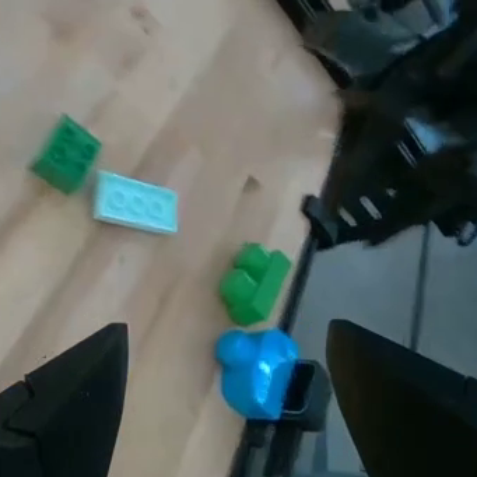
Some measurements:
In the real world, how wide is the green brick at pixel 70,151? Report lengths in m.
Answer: About 0.030 m.
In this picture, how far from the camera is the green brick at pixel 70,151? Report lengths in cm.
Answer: 28.5 cm.
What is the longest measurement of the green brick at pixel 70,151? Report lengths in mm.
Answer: That's around 42 mm.
